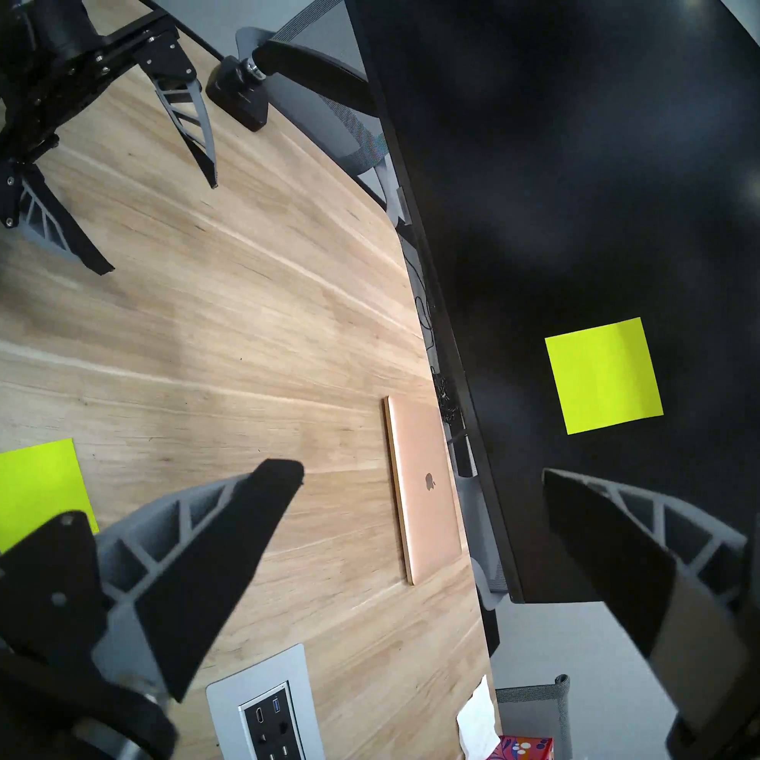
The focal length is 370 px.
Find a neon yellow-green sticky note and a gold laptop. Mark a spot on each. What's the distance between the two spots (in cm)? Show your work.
Neon yellow-green sticky note: pixel (601, 365), depth ≈ 28.8 cm
Gold laptop: pixel (417, 439), depth ≈ 67.9 cm
Offset in the image plane ≈ 19.7 cm
Depth offset = 67.9 − 28.8 = 39.1 cm
Distance = √(offset in the image plane² + depth offset²) = √(19.7² + 39.1²) = 43.8 cm
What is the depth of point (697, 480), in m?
0.25
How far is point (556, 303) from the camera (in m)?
0.31
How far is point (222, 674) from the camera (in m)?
0.27
